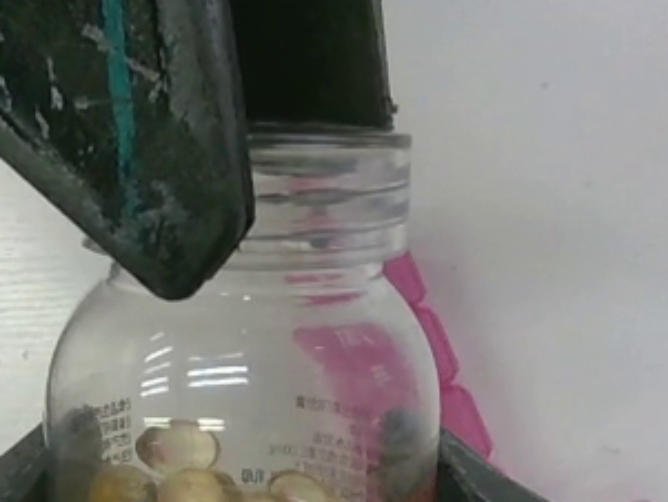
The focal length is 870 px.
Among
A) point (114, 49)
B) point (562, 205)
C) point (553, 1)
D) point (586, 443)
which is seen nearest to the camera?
point (114, 49)

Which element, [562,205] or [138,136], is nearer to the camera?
[138,136]

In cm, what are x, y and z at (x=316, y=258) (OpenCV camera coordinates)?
(-0.2, 0.1, 9.1)

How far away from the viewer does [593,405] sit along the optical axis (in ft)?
1.045

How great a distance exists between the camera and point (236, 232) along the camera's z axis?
8.1 centimetres

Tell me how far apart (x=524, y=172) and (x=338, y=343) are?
26.3cm

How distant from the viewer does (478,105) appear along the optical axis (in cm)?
34.7

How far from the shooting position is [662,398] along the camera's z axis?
1.058 ft

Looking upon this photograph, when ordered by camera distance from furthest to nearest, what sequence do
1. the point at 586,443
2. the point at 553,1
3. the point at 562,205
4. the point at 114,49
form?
the point at 553,1
the point at 562,205
the point at 586,443
the point at 114,49

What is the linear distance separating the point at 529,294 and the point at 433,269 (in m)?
0.036

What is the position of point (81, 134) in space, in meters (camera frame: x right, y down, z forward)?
(-0.024, -0.011, 0.081)

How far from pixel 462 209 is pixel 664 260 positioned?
0.079 m

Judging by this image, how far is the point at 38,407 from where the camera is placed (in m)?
0.292

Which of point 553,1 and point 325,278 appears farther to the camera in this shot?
point 553,1

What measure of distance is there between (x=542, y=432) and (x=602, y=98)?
0.439 feet

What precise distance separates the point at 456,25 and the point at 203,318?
0.951 feet

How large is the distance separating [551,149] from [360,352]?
270mm

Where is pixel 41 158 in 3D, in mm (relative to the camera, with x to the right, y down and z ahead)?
(-28, -9, 83)

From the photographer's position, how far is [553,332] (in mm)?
324

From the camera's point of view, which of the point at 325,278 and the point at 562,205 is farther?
the point at 562,205

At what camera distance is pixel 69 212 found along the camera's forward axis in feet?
0.277

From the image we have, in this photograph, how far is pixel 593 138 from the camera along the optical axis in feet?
1.145

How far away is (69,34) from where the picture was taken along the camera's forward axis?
0.080 m
